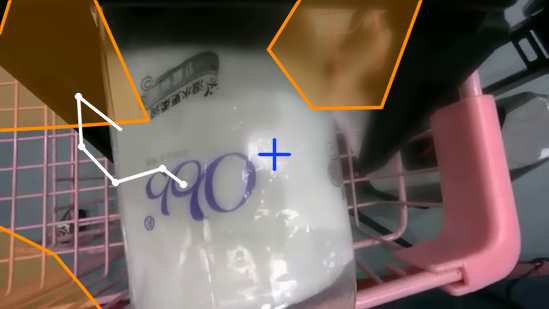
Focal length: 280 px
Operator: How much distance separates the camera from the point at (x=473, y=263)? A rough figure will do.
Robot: 12 cm.
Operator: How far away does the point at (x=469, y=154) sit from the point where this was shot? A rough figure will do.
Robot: 13 cm.
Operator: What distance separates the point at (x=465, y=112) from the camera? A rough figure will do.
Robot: 13 cm.
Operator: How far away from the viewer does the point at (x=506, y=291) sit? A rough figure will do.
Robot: 78 cm.
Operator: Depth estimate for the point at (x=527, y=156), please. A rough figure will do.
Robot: 69 cm.
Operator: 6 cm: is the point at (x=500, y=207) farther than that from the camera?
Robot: Yep.
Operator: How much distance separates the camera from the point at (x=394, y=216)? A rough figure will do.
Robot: 81 cm.
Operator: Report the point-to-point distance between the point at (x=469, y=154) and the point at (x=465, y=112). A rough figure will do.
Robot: 2 cm.
